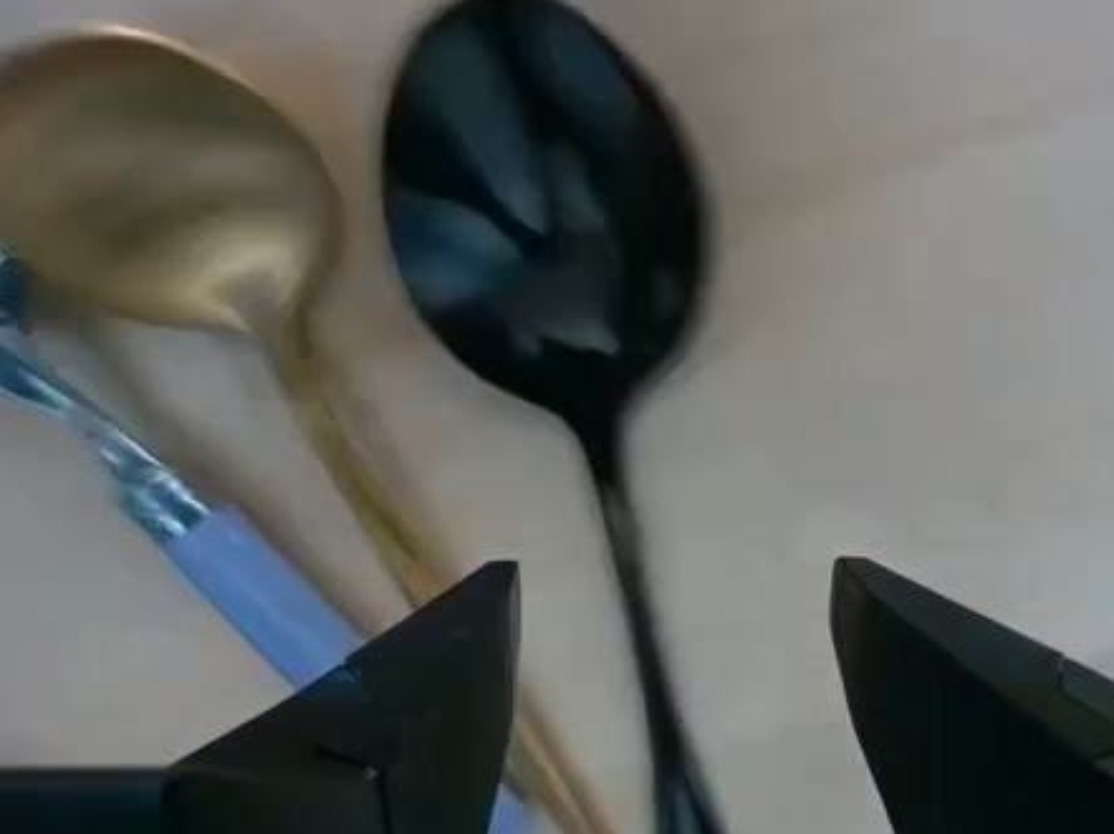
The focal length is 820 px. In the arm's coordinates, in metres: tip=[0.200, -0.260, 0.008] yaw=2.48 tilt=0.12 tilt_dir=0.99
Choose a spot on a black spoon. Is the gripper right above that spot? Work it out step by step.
Black spoon: pixel (544, 218)
Going straight down, the gripper lands at: (671, 507)
Gap right in the picture ≈ -0.018 m
Gap up in the picture ≈ 0.046 m
Picture right, in the arm's axes = (cos(yaw), sin(yaw)) = (cos(2.48), sin(2.48)) = (-0.789, 0.614)
Picture up, in the arm's axes = (-sin(yaw), cos(yaw)) = (-0.614, -0.789)
Move = gap right · picture right + gap up · picture up = -0.018 · (-0.789, 0.614) + 0.046 · (-0.614, -0.789) = (-0.014, -0.047) m
Target = tip + move = (0.200, -0.260) + (-0.014, -0.047) = (0.186, -0.307) m
Length of the move = √((-0.014)² + (-0.047)²) = 0.049 m
Lined up (within 0.02 m)? 0.049 ≥ 0.02, so no
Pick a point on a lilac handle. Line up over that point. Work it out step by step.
Lilac handle: pixel (241, 574)
Going straight down, the gripper lands at: (671, 507)
Gap right in the picture ≈ -0.070 m
Gap up in the picture ≈ -0.010 m
Picture right, in the arm's axes = (cos(yaw), sin(yaw)) = (cos(2.48), sin(2.48)) = (-0.789, 0.614)
Picture up, in the arm's axes = (-sin(yaw), cos(yaw)) = (-0.614, -0.789)
Move = gap right · picture right + gap up · picture up = -0.070 · (-0.789, 0.614) + (-0.010) · (-0.614, -0.789) = (0.061, -0.035) m
Target = tip + move = (0.200, -0.260) + (0.061, -0.035) = (0.261, -0.295) m
Length of the move = √(0.061² + (-0.035)²) = 0.070 m
Lined up to begin with (within 0.02 m)? 0.070 ≥ 0.02, so no
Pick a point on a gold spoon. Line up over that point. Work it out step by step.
Gold spoon: pixel (152, 185)
Going straight down, the gripper lands at: (671, 507)
Gap right in the picture ≈ -0.066 m
Gap up in the picture ≈ 0.051 m
Picture right, in the arm's axes = (cos(yaw), sin(yaw)) = (cos(2.48), sin(2.48)) = (-0.789, 0.614)
Picture up, in the arm's axes = (-sin(yaw), cos(yaw)) = (-0.614, -0.789)
Move = gap right · picture right + gap up · picture up = -0.066 · (-0.789, 0.614) + 0.051 · (-0.614, -0.789) = (0.021, -0.081) m
Target = tip + move = (0.200, -0.260) + (0.021, -0.081) = (0.221, -0.341) m
Length of the move = √(0.021² + (-0.081)²) = 0.084 m
Lined up to begin with (within 0.02 m)? 0.084 ≥ 0.02, so no
